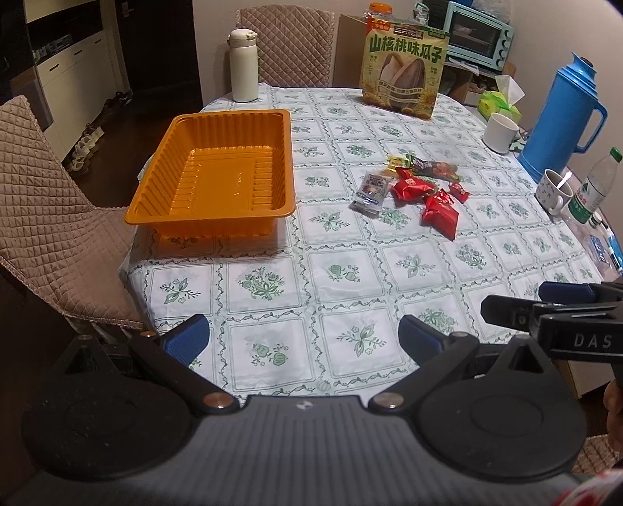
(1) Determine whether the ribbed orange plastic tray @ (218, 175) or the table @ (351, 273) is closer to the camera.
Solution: The table is nearer the lens.
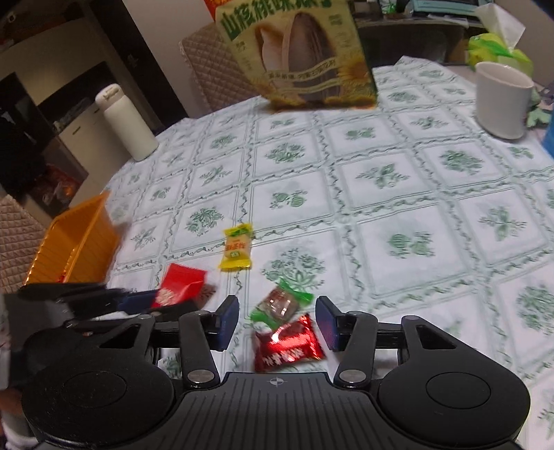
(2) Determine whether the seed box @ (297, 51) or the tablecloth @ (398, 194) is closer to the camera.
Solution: The tablecloth is nearer the lens.
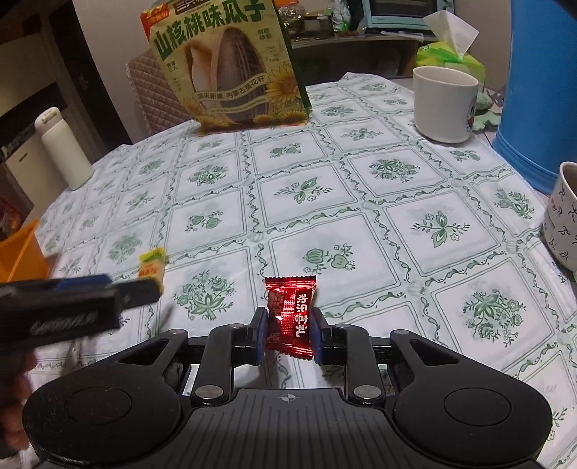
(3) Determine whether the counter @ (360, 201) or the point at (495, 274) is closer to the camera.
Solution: The point at (495, 274) is nearer the lens.
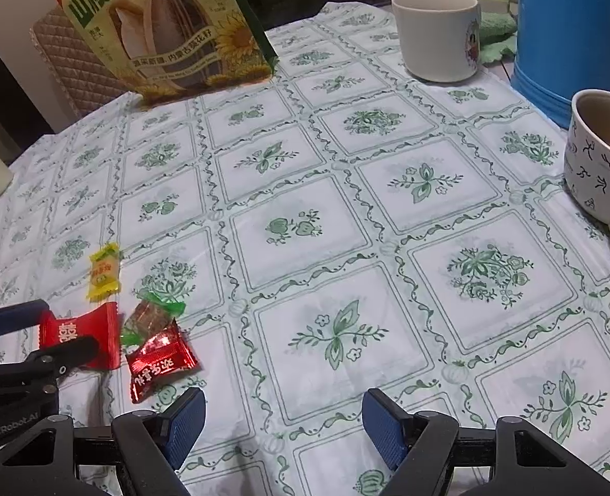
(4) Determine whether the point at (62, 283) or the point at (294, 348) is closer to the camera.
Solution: The point at (294, 348) is nearer the lens.
